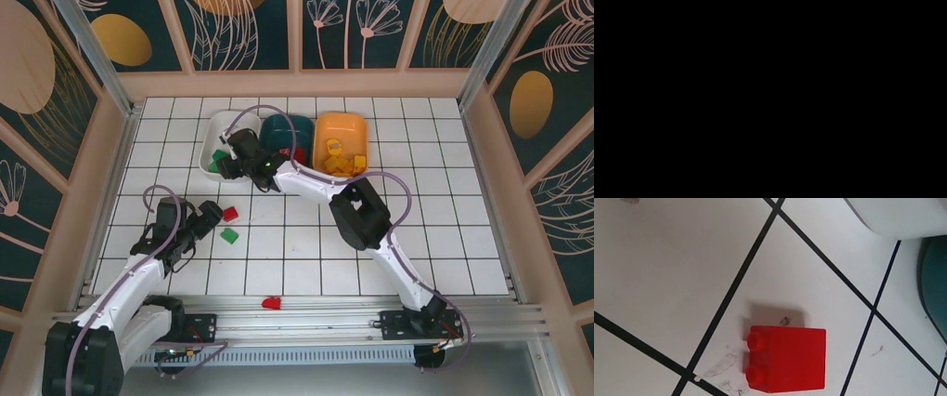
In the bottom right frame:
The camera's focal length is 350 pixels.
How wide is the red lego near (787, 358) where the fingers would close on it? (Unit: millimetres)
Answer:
42 millimetres, roughly.
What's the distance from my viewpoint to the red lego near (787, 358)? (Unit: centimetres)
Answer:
It's about 16.7 centimetres away.
